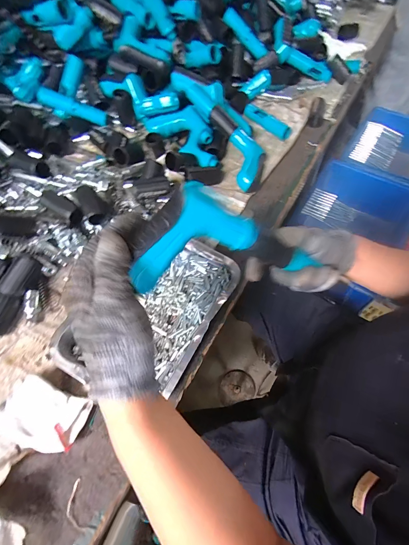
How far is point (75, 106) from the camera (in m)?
0.531
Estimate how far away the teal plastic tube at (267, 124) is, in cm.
58.0
